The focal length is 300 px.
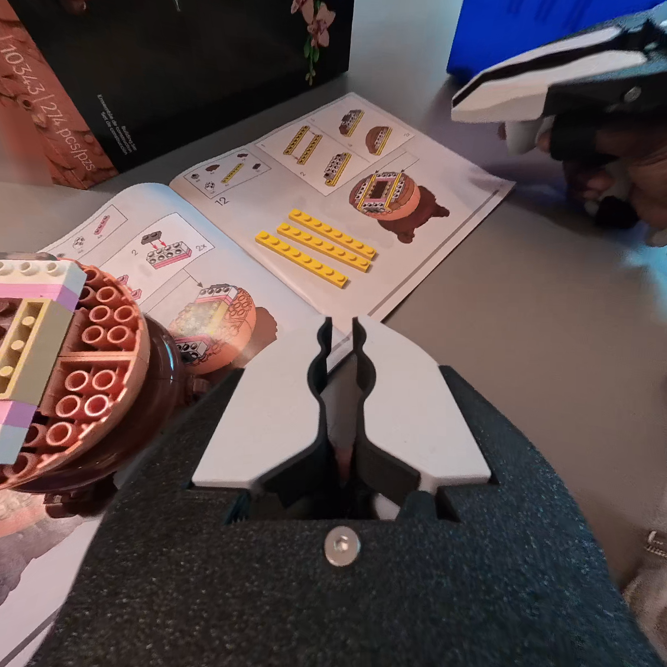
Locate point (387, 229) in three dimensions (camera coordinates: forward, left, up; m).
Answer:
(0.211, -0.038, 0.073)

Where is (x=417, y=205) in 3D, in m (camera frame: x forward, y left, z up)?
(0.224, -0.063, 0.096)

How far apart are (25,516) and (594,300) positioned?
1.056 ft

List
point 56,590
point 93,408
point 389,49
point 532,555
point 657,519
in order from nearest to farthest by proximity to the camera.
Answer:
1. point 532,555
2. point 93,408
3. point 56,590
4. point 657,519
5. point 389,49

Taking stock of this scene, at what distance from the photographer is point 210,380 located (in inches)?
6.07

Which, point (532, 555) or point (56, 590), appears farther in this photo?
point (56, 590)

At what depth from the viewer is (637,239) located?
0.223 metres

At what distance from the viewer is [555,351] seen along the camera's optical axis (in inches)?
6.92

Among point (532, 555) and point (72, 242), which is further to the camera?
point (72, 242)

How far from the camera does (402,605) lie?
0.042 meters

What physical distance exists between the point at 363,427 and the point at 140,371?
8.0 centimetres

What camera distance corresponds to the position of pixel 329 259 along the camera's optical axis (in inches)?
7.63

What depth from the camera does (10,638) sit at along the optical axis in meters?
0.108

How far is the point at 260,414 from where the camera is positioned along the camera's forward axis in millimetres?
79

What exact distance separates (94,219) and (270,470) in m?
0.210

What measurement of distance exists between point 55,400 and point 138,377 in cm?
2.3

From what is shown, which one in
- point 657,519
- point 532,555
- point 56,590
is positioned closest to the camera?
point 532,555

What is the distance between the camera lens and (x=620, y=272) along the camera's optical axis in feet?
0.682

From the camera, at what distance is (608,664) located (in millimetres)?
36

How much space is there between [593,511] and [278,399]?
0.539ft

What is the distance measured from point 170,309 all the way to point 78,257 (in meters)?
0.069

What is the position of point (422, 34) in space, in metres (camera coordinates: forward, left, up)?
(0.351, -0.103, 0.347)

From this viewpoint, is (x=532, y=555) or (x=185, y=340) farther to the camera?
(x=185, y=340)
